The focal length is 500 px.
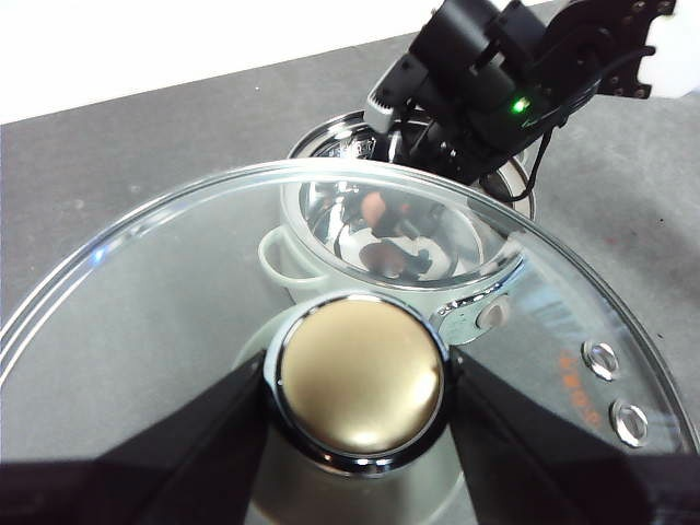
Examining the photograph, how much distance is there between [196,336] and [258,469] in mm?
408

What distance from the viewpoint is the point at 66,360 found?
48.1cm

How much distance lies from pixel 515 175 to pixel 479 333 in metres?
0.164

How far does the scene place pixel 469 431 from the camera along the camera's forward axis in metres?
0.104

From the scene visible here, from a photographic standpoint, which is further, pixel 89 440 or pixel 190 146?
pixel 190 146

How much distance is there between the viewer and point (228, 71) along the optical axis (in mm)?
814

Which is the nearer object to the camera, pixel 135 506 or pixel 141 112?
pixel 135 506

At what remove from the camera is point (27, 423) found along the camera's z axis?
0.442 meters

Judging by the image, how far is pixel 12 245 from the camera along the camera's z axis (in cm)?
57.0

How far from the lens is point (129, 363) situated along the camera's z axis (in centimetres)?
48.4

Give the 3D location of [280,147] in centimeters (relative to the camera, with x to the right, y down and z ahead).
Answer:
(-11.0, -16.5, 70.4)

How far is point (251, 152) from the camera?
2.274 ft

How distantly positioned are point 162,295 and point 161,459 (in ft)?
1.513

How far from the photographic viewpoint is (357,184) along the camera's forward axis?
22.0cm

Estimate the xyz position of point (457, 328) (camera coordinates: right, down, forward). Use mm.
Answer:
(82, 54, 407)

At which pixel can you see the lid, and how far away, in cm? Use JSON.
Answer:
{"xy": [165, 296], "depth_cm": 50.5}

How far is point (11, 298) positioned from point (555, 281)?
551 mm

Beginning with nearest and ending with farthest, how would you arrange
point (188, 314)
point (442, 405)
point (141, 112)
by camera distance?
1. point (442, 405)
2. point (188, 314)
3. point (141, 112)
